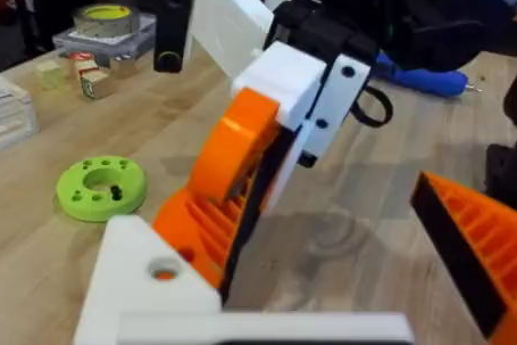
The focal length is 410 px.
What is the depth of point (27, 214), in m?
0.41
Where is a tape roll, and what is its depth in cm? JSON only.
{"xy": [108, 21], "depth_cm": 68.5}
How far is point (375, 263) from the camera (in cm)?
37.4
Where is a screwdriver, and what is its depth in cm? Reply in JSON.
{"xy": [444, 84], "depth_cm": 63.2}
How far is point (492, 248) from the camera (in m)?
0.13
